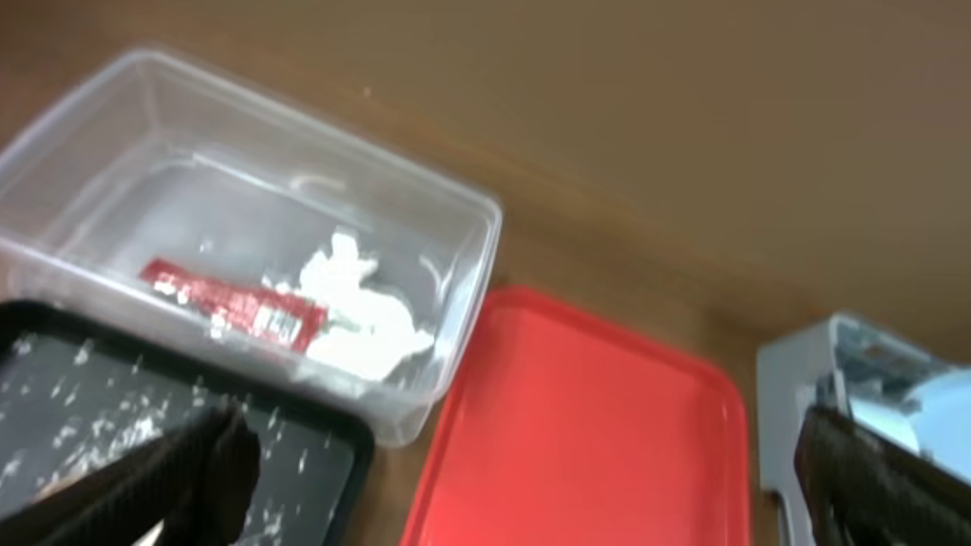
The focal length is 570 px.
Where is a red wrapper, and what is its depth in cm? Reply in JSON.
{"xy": [279, 318], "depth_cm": 42.9}
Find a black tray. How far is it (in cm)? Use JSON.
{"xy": [79, 389], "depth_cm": 38.6}
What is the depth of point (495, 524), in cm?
44.1
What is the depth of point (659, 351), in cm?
57.3
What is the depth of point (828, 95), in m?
0.53
